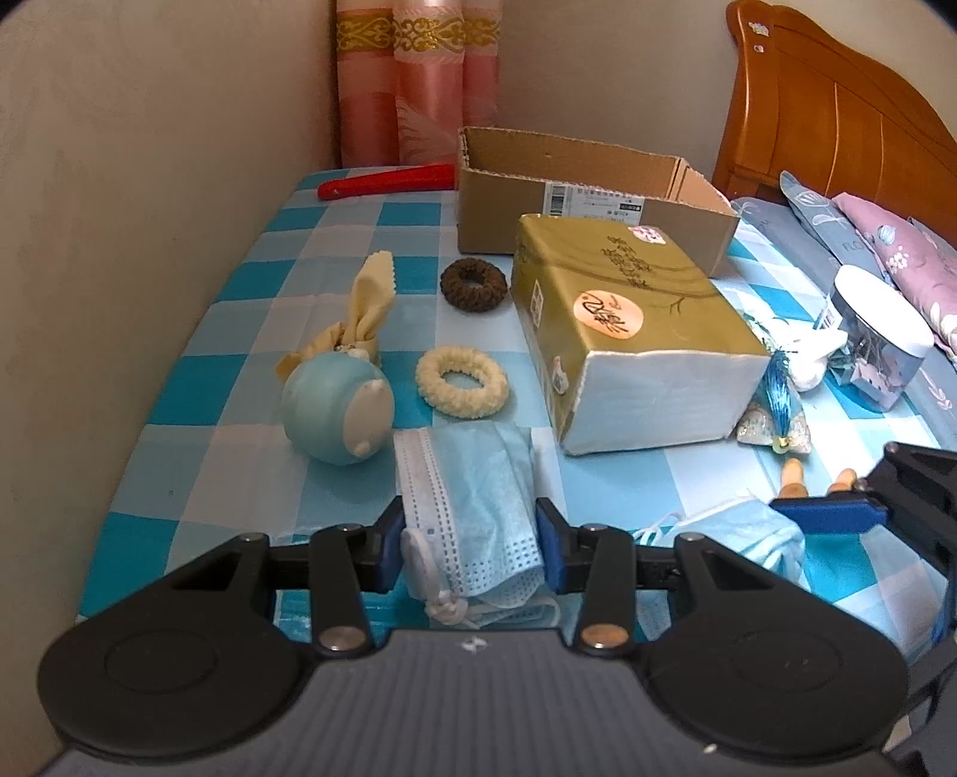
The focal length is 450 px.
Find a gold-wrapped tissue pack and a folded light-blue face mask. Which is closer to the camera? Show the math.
Gold-wrapped tissue pack: pixel (628, 323), depth ≈ 17.0 cm
Folded light-blue face mask: pixel (473, 496), depth ≈ 13.5 cm
Comparison: 13.5 < 17.0
Closer to the camera: folded light-blue face mask
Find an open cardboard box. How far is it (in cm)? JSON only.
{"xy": [593, 192], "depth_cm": 28.2}
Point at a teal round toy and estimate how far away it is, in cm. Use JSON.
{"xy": [338, 413], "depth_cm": 16.0}
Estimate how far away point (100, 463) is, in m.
0.158
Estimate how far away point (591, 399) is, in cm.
17.1
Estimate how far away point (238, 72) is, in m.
0.245
